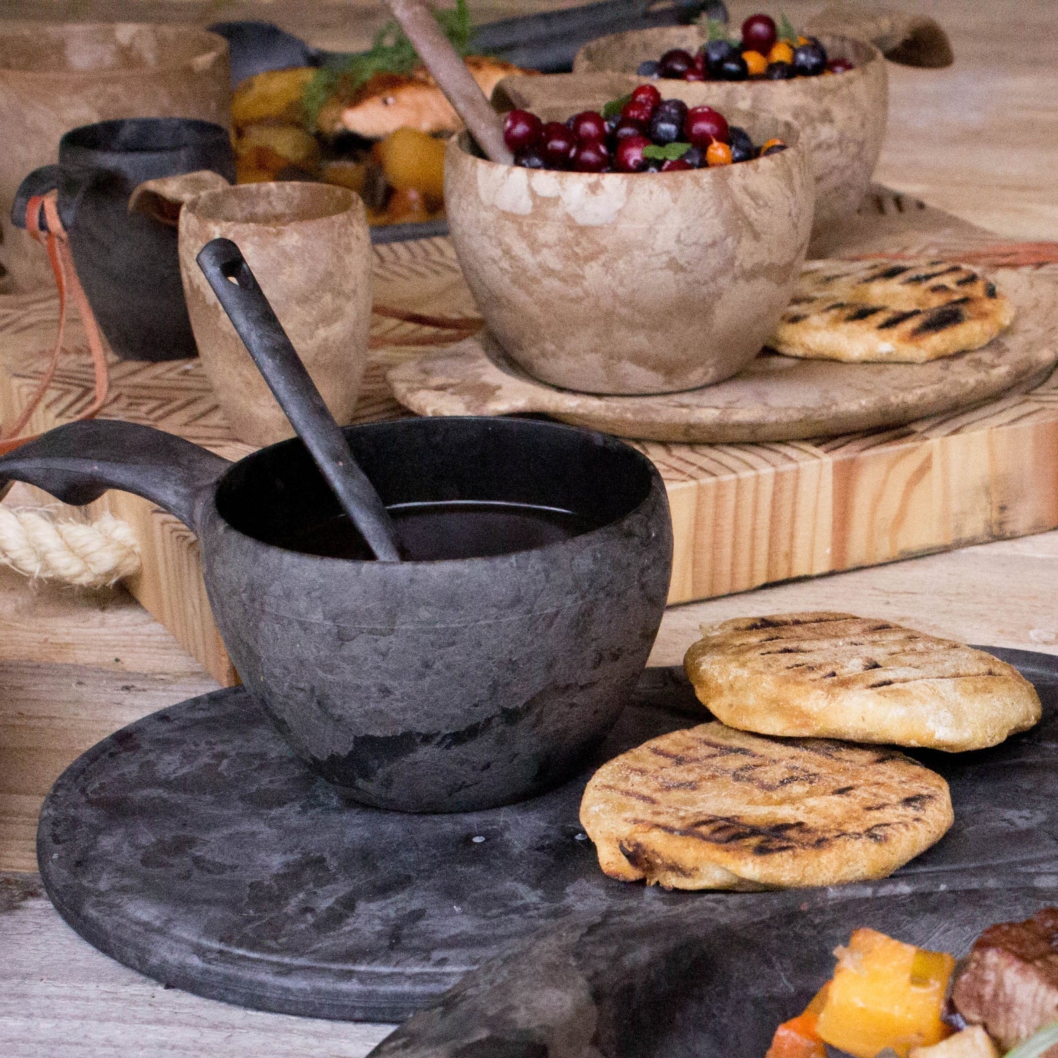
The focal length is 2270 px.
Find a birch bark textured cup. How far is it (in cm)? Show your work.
Pixel: (296, 286)
Edge pixels: (277, 184), (290, 436)
Size in the image = √((290 - 277)² + (436 - 184)²) = 252 px
True size ≈ 8.4 cm
Depth = focal length × true size / size in the image = 2270 × 8.4 / 252 = 75.7 cm
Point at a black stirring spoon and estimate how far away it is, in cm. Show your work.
Pixel: (297, 391)
Edge pixels: (208, 242), (396, 560)
Size in the image = √((396 - 208)² + (560 - 242)²) = 369 px
True size ≈ 9.9 cm
Depth = focal length × true size / size in the image = 2270 × 9.9 / 369 = 60.9 cm
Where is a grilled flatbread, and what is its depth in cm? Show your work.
Pixel: (759, 809)
Edge pixels: (581, 813), (949, 809)
Size in the image = √((949 - 581)² + (813 - 809)²) = 368 px
True size ≈ 9.3 cm
Depth = focal length × true size / size in the image = 2270 × 9.3 / 368 = 57.4 cm
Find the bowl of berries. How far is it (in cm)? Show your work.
Pixel: (632, 240)
Edge pixels: (457, 246), (809, 231)
Size in the image = √((809 - 457)² + (246 - 231)²) = 352 px
True size ≈ 11.7 cm
Depth = focal length × true size / size in the image = 2270 × 11.7 / 352 = 75.5 cm
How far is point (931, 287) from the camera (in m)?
0.809
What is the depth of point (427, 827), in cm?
60.5
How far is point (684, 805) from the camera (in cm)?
57.8
